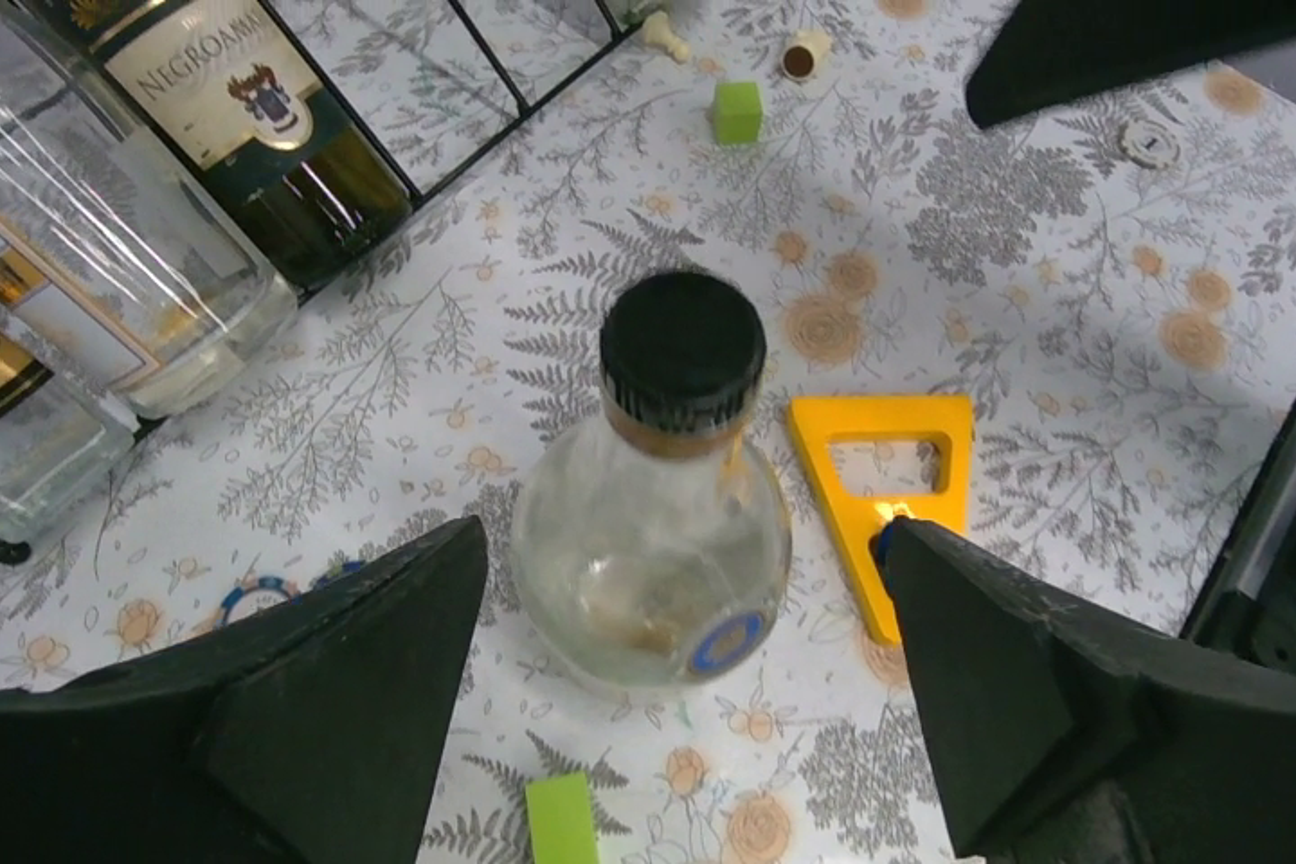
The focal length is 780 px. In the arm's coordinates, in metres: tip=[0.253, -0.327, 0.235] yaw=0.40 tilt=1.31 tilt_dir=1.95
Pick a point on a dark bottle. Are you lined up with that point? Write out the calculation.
Dark bottle: pixel (200, 58)
Where the gripper would land if lowered straight down: (666, 604)
Error right in the image ≈ -0.193 m
Error up in the image ≈ 0.226 m
Image right, in the arm's axes = (cos(yaw), sin(yaw)) = (cos(0.40), sin(0.40)) = (0.921, 0.389)
Image up, in the arm's axes = (-sin(yaw), cos(yaw)) = (-0.389, 0.921)
Move = error right × image right + error up × image up = -0.193 × (0.921, 0.389) + 0.226 × (-0.389, 0.921) = (-0.266, 0.133) m
Goal = tip + move = (0.253, -0.327) + (-0.266, 0.133) = (-0.013, -0.194) m
Length of the move = √((-0.266)² + 0.133²) = 0.297 m
Lined up (within 0.02 m)? 0.297 ≥ 0.02, so no
